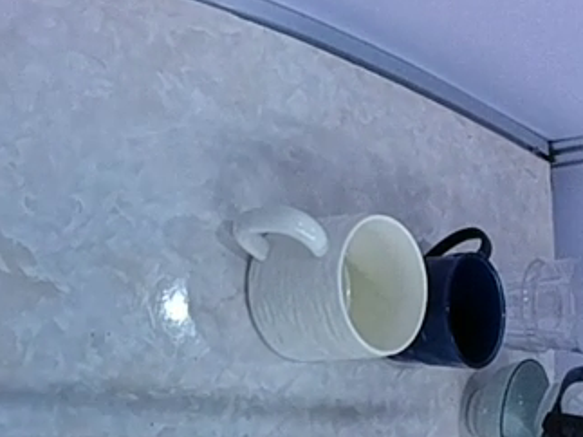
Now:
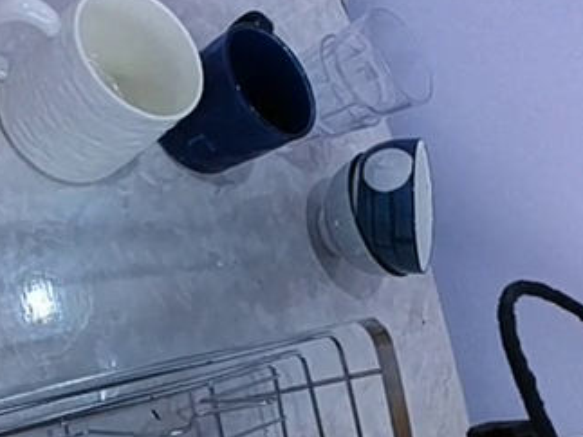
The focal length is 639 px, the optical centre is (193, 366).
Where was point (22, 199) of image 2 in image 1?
[247, 367]
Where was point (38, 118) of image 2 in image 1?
[283, 313]
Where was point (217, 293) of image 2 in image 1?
out of view
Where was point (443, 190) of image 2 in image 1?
hidden
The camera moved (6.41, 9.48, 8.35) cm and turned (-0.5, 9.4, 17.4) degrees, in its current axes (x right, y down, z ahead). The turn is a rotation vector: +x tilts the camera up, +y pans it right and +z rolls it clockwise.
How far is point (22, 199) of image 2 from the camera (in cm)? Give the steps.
In image 1: (247, 367)
Lens distortion: too large to triangulate
Depth by eye ≈ 35.8 cm
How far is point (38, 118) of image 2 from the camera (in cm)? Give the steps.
In image 1: (283, 313)
Lens distortion: too large to triangulate
Depth by eye ≈ 33.2 cm
